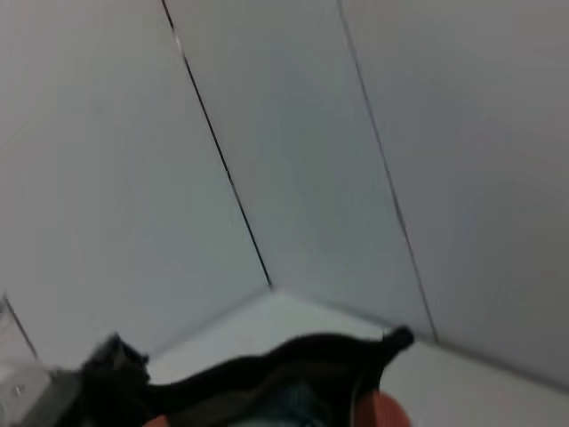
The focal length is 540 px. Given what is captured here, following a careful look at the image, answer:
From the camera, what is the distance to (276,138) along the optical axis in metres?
0.768

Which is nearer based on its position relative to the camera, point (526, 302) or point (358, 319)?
point (526, 302)

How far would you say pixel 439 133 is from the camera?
52.4 centimetres

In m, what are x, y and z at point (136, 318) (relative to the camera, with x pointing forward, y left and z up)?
(0.875, 0.249, -0.168)

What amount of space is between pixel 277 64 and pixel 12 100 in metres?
0.382

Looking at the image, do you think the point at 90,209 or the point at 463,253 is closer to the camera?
the point at 463,253

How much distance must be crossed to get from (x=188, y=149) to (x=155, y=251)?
17.8 centimetres

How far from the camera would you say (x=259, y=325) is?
0.946m

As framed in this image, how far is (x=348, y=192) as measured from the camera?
680mm

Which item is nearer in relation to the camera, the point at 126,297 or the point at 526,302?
the point at 526,302

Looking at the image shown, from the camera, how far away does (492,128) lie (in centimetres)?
47.4

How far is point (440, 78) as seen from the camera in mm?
498

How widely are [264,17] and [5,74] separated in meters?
0.377

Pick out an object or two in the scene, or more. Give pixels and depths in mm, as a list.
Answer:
- grey panelled wall (293, 133): 726 mm

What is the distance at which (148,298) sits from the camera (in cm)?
88.3

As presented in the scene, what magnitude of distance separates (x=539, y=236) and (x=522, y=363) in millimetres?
162

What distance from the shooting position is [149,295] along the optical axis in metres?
0.885

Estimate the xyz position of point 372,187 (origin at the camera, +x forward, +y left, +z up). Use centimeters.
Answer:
(63.8, -9.7, 3.3)
